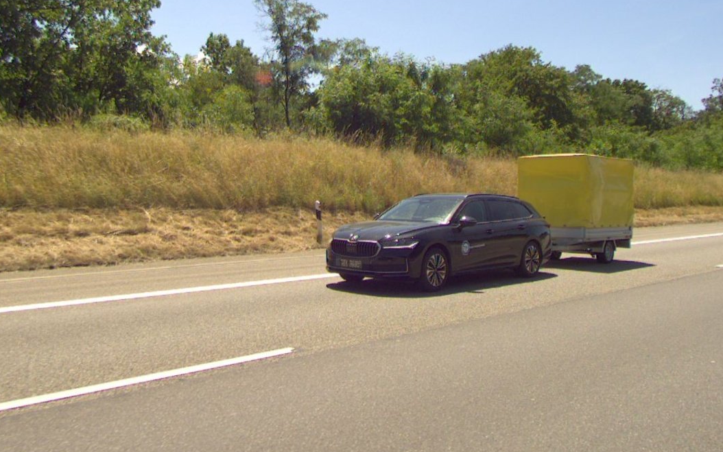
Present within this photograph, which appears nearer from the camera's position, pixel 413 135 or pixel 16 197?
pixel 16 197

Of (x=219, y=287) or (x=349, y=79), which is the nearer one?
(x=219, y=287)

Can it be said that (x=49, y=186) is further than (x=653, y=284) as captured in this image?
Yes

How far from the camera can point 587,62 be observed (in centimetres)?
5887

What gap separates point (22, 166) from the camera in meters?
14.2

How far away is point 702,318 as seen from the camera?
8.54 metres

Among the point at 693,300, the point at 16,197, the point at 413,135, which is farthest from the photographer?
the point at 413,135

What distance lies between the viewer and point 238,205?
17.9 m

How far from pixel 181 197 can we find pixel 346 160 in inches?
287

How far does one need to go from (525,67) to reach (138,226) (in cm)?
3716

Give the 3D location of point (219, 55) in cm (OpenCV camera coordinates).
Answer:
(-1046, -1212, 4873)

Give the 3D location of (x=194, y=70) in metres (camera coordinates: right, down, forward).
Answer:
(-9.39, -8.45, 37.21)

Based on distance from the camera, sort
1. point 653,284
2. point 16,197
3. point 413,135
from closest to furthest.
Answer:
point 653,284
point 16,197
point 413,135

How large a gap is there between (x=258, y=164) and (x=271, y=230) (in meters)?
2.79

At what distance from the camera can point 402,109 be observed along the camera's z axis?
90.0 feet

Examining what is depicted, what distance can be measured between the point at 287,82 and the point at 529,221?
78.4 feet

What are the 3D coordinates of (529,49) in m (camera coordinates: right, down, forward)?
(11.49, -11.88, 49.16)

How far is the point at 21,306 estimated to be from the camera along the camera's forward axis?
28.1 ft

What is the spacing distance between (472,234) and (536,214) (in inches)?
96.5

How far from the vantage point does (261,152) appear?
20.3 meters

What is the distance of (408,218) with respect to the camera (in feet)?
36.8

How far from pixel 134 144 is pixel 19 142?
3069 millimetres

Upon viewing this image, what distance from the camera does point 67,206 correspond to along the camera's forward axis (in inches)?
560
